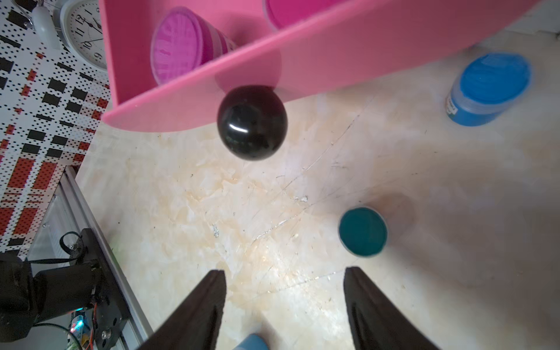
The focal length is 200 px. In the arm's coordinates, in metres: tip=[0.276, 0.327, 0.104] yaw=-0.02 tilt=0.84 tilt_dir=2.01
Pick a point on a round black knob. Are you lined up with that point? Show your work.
Round black knob: at (251, 112)
Spot straight below the gripper: (328, 259)
Error right in the picture ≈ 0.006 m (measured parallel to the ground, though from here the point appears left of the landing spot)
Error up in the picture ≈ 0.065 m
Picture right, in the arm's axes = (cos(yaw), sin(yaw)) = (cos(-0.02), sin(-0.02)) = (1.000, -0.020)
Picture up, in the arm's axes = (-sin(yaw), cos(yaw)) = (0.020, 1.000)
Move = error right × picture right + error up × picture up = 0.006 × (1.000, -0.020) + 0.065 × (0.020, 1.000) = (0.007, 0.065) m
Target = tip + move = (0.276, 0.327) + (0.007, 0.065) = (0.283, 0.392) m
Distance to move = √(0.007² + 0.065²) = 0.065 m
Lined up (within 0.02 m)? 0.065 ≥ 0.02, so no
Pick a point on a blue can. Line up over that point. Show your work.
Blue can: at (494, 79)
Spot straight below the gripper: (328, 259)
Error right in the picture ≈ 0.116 m
Error up in the picture ≈ 0.106 m
Picture right, in the arm's axes = (cos(yaw), sin(yaw)) = (cos(-0.02), sin(-0.02)) = (1.000, -0.020)
Picture up, in the arm's axes = (-sin(yaw), cos(yaw)) = (0.020, 1.000)
Move = error right × picture right + error up × picture up = 0.116 × (1.000, -0.020) + 0.106 × (0.020, 1.000) = (0.118, 0.104) m
Target = tip + move = (0.276, 0.327) + (0.118, 0.104) = (0.394, 0.431) m
Distance to move = √(0.118² + 0.104²) = 0.157 m
Lined up before the move (within 0.02 m)? 0.157 ≥ 0.02, so no
